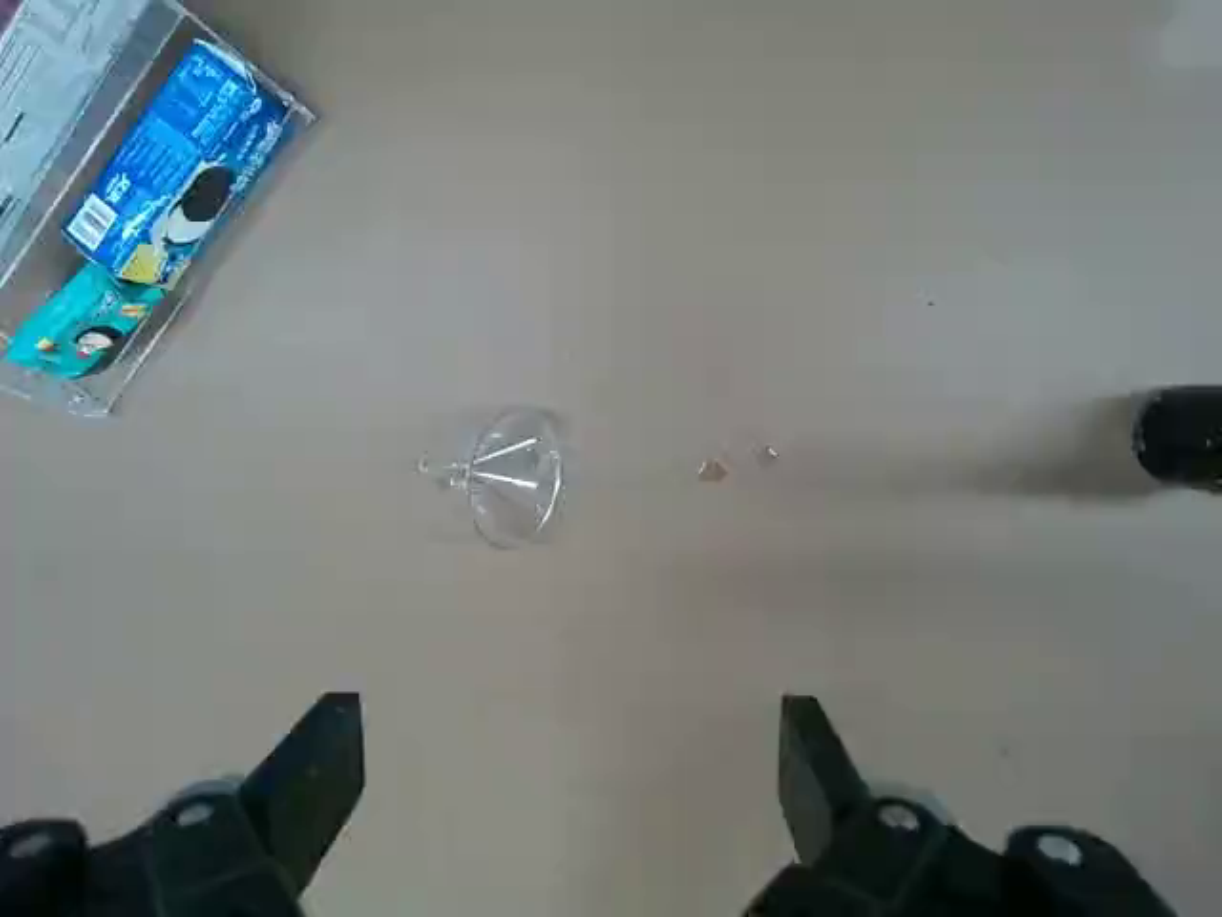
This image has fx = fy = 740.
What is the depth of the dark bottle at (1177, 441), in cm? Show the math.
Physical span ≈ 7.8 cm
Endpoints: (1177, 388), (1177, 484)
Span in pixels = 484 - 388 = 96 px
Depth = focal length * physical span / span in pixels = 740 * 7.8 / 96 = 60.1 cm
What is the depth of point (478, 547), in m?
0.64
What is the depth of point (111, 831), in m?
0.67
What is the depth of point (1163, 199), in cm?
60.2
